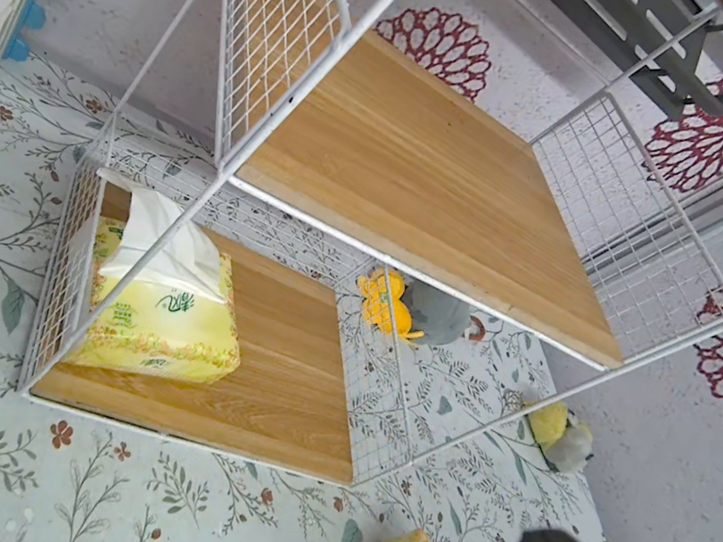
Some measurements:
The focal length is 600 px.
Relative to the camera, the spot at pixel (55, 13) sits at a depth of 52.7 cm.
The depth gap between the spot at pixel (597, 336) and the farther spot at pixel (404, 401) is 22.8 cm.
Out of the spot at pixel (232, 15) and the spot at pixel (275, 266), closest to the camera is the spot at pixel (232, 15).
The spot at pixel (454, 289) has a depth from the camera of 33.2 cm.
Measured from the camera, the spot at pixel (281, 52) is 25.9 cm away.
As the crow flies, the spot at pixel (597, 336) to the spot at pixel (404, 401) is 26.7 cm.
